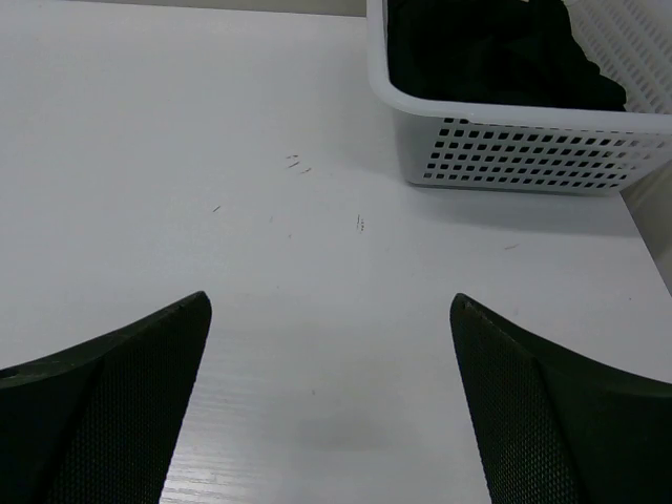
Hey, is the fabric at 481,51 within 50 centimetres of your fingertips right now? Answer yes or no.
yes
